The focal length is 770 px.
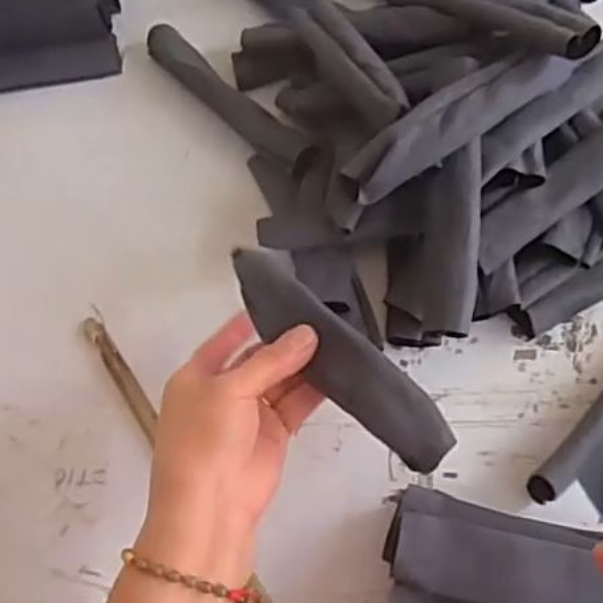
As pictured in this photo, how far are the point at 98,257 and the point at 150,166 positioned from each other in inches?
3.32

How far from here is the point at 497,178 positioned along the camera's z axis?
0.528m

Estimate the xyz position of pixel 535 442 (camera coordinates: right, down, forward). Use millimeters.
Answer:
(158, 95, 502)

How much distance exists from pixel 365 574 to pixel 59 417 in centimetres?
23.6

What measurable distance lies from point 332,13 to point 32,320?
31.7 centimetres

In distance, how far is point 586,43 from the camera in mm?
499

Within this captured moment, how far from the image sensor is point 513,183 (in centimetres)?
53.2

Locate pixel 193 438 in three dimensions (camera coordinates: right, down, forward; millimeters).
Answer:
(-53, 69, 379)

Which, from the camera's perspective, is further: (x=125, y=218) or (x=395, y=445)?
(x=125, y=218)

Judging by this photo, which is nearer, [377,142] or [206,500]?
[206,500]

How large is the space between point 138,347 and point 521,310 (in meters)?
0.272

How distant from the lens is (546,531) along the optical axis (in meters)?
0.453

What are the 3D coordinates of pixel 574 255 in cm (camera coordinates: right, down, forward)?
(19.0, -3.1, 52.8)

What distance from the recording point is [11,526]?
19.96 inches

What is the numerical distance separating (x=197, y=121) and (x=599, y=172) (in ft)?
1.027

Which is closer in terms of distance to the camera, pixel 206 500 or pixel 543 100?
pixel 206 500

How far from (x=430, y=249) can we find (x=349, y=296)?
6.6cm

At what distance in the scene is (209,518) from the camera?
0.370 m

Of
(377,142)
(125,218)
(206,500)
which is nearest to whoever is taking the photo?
(206,500)

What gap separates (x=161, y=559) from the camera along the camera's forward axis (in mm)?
357

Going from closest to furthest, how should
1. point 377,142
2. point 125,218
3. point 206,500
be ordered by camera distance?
point 206,500, point 377,142, point 125,218

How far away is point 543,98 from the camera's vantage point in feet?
1.744

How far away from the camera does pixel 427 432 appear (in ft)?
1.269
